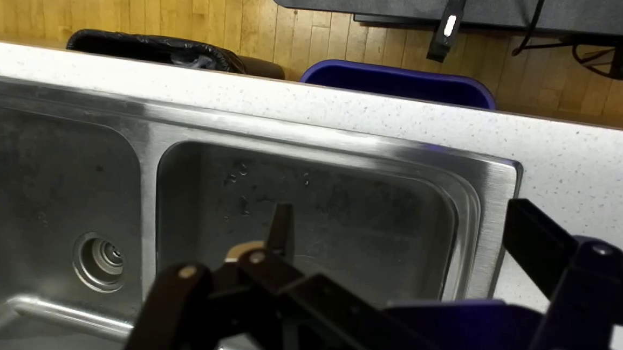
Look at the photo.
Q1. Next: the spot at pixel 262,36 or the spot at pixel 251,239, which is closer to the camera?
1) the spot at pixel 262,36
2) the spot at pixel 251,239
A1. 2)

Q2. Of the spot at pixel 180,169 and the spot at pixel 317,305, which lies nearer to the camera?
1) the spot at pixel 317,305
2) the spot at pixel 180,169
A2. 1)

Q3. Camera distance of the spot at pixel 389,14?
1) 47.2 centimetres
2) 130.1 centimetres
3) 78.4 centimetres
4) 215.9 centimetres
A3. 1)

